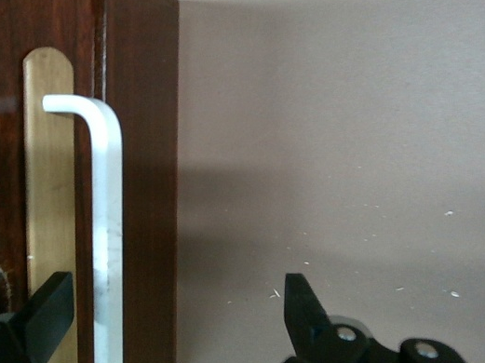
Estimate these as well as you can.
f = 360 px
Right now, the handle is 3.3 inches from the gripper tips.
